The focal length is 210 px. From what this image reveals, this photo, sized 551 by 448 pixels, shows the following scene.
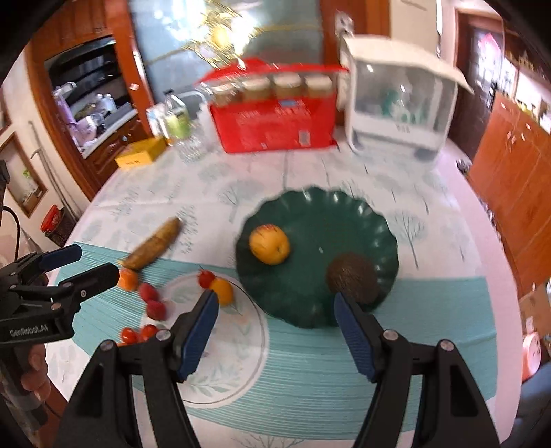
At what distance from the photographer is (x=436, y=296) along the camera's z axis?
247 mm

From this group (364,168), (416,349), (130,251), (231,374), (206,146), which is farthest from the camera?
(206,146)

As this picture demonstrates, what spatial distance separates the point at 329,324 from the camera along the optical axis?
0.742 ft

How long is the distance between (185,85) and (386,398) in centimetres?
82.1

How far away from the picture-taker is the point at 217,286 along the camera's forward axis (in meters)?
0.269

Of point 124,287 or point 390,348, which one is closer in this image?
point 390,348

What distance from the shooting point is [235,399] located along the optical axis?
0.200 meters

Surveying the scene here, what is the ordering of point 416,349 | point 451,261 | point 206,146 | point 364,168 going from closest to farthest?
point 416,349 → point 451,261 → point 364,168 → point 206,146

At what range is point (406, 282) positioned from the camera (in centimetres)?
26.9

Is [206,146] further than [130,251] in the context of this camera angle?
Yes

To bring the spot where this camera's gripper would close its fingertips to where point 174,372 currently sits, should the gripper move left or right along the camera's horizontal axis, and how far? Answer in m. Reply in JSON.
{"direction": "left", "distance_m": 0.037}

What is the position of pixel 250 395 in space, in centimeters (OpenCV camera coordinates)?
(-3.2, 19.4, 20.4)

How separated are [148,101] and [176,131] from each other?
0.218 meters

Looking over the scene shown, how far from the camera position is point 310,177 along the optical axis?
427 millimetres

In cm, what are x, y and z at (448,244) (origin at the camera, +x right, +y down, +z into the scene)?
(32.1, 1.5, 29.4)

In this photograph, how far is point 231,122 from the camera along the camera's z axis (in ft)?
1.390

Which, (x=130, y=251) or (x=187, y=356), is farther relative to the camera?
(x=130, y=251)

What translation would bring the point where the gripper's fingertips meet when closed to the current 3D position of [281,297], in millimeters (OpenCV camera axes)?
(6, 42, 138)

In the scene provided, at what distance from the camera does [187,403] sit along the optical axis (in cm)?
19.4

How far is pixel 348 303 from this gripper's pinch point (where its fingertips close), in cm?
5.0

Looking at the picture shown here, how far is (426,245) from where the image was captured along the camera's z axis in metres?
0.301

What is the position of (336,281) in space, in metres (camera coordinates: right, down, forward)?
(0.071, 0.053, 0.238)

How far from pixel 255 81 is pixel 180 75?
382 mm

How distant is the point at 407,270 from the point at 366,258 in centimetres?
10.4

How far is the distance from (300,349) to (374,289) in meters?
0.117

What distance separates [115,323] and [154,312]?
0.112m

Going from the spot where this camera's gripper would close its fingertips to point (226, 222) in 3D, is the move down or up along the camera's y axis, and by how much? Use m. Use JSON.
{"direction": "up", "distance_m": 0.063}
